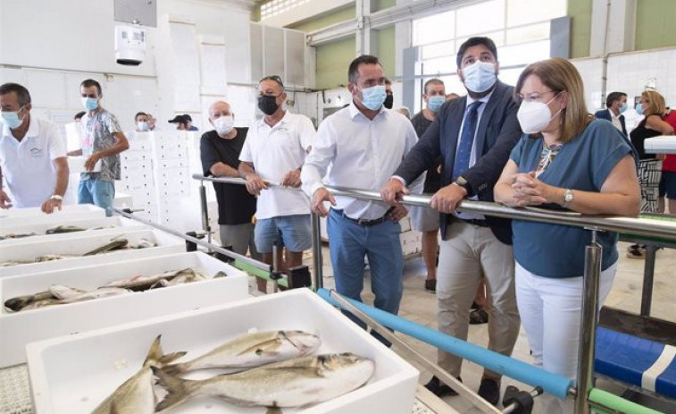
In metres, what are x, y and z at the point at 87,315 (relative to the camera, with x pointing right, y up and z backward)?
(-0.61, -0.26, -1.12)

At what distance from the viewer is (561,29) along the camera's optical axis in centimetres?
780

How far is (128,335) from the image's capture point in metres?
0.91

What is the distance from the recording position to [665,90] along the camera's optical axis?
21.6 ft

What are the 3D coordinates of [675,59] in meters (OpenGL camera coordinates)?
(4.80, 2.09, -6.50)

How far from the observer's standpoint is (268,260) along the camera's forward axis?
3.04 m

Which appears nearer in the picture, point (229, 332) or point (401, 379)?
point (401, 379)

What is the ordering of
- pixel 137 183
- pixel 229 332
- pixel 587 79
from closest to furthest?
pixel 229 332
pixel 137 183
pixel 587 79

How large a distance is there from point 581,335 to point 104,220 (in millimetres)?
2268

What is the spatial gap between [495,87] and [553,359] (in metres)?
1.08

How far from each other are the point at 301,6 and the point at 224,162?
34.3 feet

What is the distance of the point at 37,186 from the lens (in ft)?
10.6

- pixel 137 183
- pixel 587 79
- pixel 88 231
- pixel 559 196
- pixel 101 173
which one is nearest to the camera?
pixel 559 196

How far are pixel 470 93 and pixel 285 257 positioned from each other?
6.07 feet

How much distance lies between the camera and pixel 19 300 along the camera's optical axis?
1.22 metres

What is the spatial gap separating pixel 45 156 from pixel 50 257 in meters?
1.83

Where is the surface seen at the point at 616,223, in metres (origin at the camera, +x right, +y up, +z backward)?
(0.63, -0.04, -1.03)

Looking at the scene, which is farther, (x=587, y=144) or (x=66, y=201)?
(x=66, y=201)

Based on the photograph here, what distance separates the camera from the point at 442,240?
6.63 ft

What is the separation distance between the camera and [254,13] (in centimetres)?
1347

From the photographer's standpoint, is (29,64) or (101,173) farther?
(29,64)

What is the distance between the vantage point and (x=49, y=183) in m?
3.25

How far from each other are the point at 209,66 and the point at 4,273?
7.39 meters
